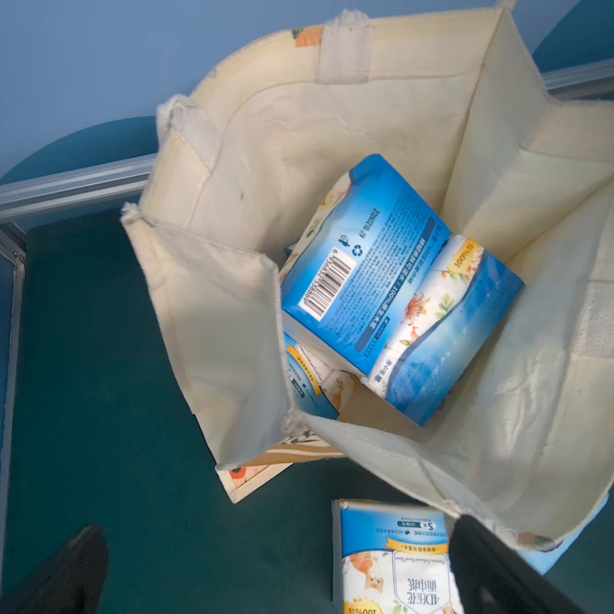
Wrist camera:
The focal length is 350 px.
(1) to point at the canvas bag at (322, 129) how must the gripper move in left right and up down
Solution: right 3.5 centimetres, up 9.0 centimetres
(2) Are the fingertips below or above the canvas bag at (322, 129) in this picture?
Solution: below
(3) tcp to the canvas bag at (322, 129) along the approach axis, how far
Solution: 23.0 centimetres
